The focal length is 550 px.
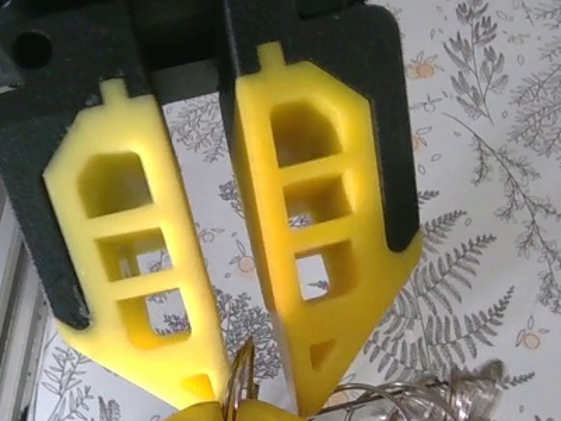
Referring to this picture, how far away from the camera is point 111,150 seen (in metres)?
0.085

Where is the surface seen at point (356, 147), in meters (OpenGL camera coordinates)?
(0.012, 0.010, -0.093)

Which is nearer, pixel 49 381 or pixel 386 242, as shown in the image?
pixel 386 242

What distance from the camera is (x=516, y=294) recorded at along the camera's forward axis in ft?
0.946

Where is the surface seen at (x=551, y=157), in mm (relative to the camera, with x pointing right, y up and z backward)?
(154, 30, -330)

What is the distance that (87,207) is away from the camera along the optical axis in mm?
88

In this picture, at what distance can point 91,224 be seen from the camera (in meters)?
0.086

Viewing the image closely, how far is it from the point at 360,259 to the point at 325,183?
1.4cm

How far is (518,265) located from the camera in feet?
0.972

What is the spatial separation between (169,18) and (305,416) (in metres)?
0.077

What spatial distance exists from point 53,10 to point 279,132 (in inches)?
1.66

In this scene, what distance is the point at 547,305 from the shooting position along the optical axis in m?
0.286

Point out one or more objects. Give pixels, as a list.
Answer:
- thin metal keyring (242, 369)

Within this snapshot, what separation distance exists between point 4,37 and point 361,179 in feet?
0.207

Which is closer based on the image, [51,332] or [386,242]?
[386,242]

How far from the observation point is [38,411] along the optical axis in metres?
0.248

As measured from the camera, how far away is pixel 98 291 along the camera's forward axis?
0.088 metres

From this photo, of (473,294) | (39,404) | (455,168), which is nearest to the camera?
(39,404)
